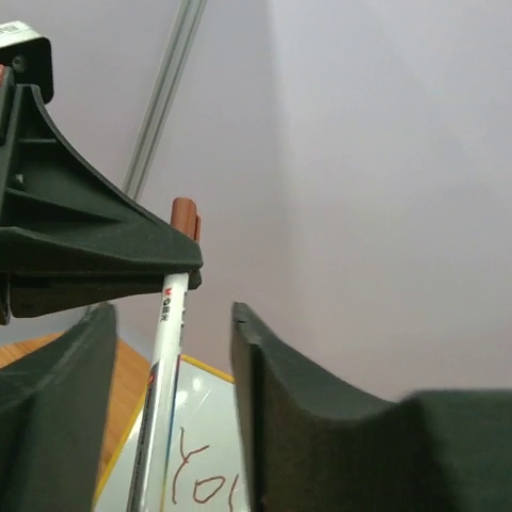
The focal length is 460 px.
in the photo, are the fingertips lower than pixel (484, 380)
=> no
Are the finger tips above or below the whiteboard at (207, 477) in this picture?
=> above
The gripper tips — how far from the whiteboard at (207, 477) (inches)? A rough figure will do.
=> 14 inches
